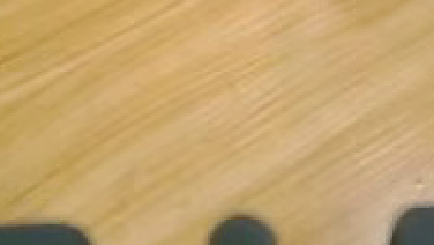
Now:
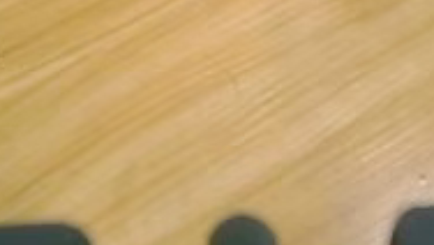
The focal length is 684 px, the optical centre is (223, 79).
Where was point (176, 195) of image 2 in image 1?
[177, 199]
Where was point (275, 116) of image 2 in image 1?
[275, 121]
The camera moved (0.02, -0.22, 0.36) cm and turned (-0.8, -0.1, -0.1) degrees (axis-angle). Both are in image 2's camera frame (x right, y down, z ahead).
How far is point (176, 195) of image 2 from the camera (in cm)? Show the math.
Match in image 1: (177, 199)
Lens distortion: small
With the camera's turn undone = (177, 199) rotated by (0.8, 0.1, 0.1) degrees = (178, 189)
Disparity in y = 189 − 195 = -6 px, too small to triangulate
Estimated depth ≈ 28.6 cm
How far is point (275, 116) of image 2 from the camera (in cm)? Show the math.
Match in image 1: (275, 121)
Lens distortion: small
With the camera's turn undone = (275, 121) rotated by (0.8, 0.1, 0.1) degrees = (276, 112)
Disparity in y = 112 − 116 = -4 px, too small to triangulate
Estimated depth ≈ 30.2 cm
